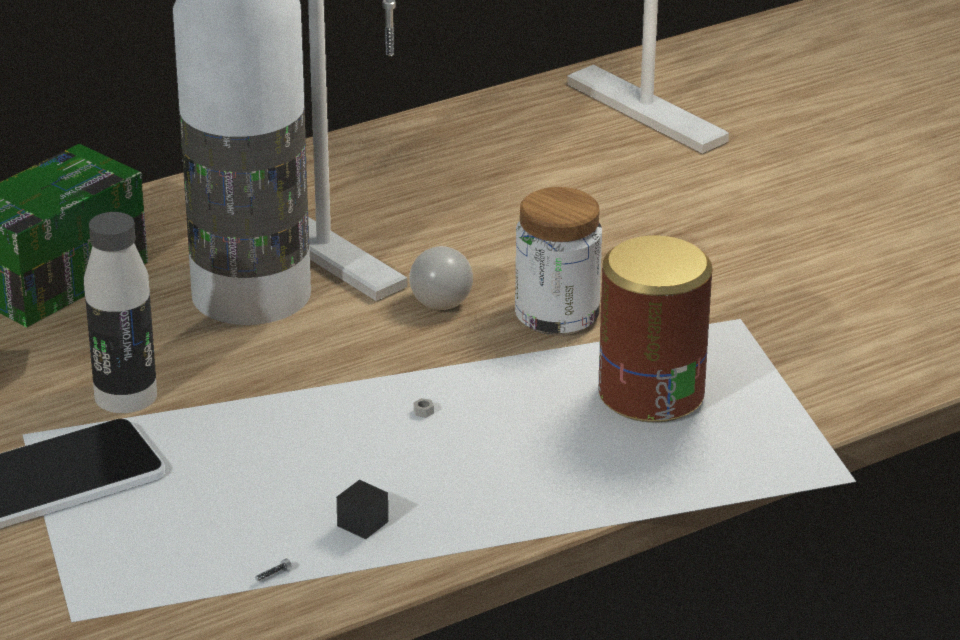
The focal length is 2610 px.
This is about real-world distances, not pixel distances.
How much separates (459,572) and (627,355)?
20.9 cm

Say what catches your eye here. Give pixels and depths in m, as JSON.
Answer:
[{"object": "can", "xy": [654, 328], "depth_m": 1.740}, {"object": "box", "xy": [59, 228], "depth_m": 1.874}]

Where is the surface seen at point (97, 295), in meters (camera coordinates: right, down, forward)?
(-0.256, -0.016, 1.746)

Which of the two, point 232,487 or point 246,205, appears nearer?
point 232,487

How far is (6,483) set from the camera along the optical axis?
1.710m

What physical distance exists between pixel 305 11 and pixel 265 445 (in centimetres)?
215.7

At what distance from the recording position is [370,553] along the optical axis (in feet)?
5.453

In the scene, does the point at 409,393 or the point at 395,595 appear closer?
the point at 395,595

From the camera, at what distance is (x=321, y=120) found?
6.255 ft

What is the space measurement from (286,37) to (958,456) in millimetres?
1345

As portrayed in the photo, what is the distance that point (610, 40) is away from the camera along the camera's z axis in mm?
3771

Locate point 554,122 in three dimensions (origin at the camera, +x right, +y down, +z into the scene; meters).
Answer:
(0.062, -0.163, 2.153)

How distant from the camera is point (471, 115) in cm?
216.3

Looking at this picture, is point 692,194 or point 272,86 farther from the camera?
point 692,194

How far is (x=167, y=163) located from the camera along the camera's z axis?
3.458m

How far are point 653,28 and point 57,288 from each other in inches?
21.43

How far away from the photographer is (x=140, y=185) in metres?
1.924

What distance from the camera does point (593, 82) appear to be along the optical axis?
7.177ft
